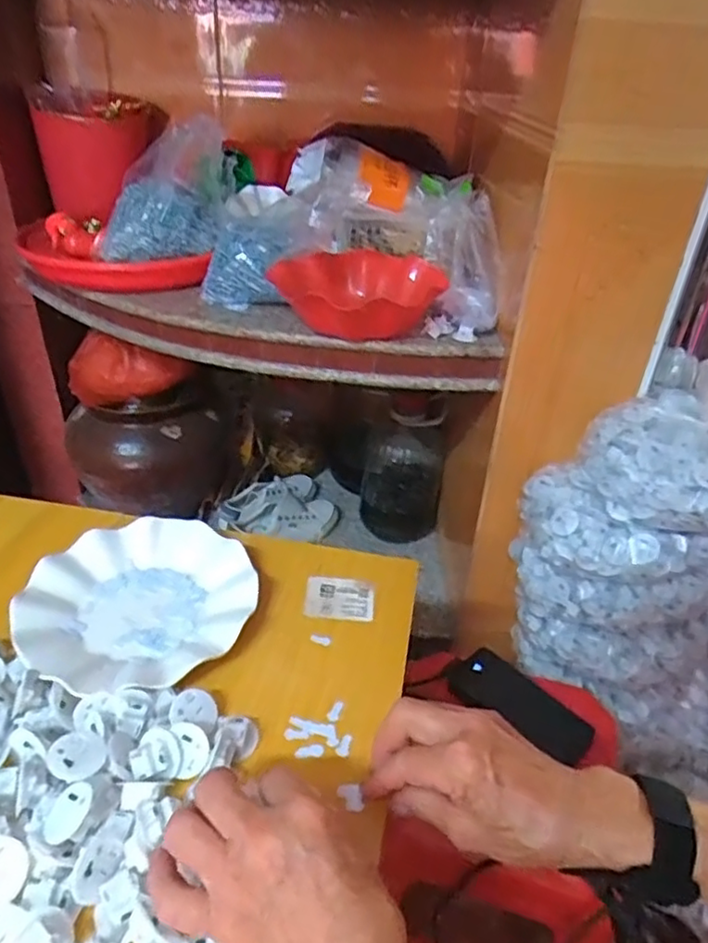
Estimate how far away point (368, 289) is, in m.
0.82
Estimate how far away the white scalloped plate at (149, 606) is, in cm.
51.6
